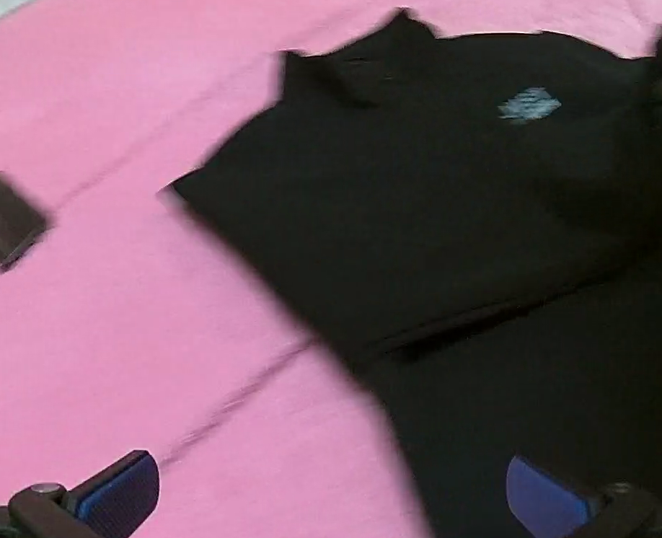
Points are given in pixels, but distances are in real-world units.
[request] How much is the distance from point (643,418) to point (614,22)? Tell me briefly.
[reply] It's about 22.1 inches.
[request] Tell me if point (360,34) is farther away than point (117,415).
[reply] Yes.
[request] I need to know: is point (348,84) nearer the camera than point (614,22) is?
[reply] Yes.
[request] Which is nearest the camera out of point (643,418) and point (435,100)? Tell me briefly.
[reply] It looks like point (643,418) is nearer.
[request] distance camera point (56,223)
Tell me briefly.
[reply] It's 18.4 inches away.
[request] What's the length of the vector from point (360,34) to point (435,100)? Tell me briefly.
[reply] approx 7.0 inches
